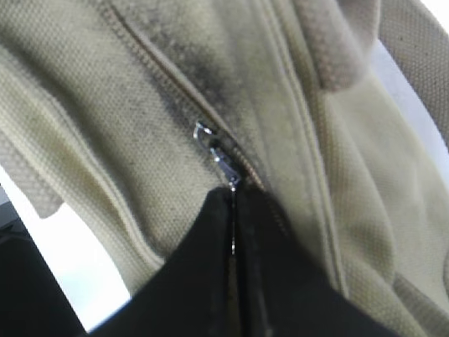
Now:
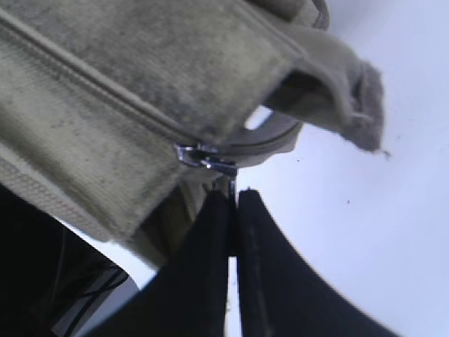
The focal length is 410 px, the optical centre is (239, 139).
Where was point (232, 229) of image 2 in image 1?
on the gripper
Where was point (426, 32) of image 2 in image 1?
out of view
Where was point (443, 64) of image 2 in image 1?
out of view
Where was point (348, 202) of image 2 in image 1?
out of view
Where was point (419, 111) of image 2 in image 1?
out of view
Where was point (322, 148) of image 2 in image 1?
out of view
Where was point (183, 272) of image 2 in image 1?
on the gripper
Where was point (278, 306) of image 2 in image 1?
on the gripper
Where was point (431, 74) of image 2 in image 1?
out of view
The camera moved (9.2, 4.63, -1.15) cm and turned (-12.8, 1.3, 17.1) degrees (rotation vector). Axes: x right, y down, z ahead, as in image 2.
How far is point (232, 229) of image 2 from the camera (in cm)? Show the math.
Same point in image 1: it moves with the camera, so can't triangulate
Depth by eye ≈ 10.3 cm
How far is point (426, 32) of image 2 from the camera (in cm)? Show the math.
Same point in image 1: out of view, so can't triangulate
Depth by eye ≈ 28.0 cm
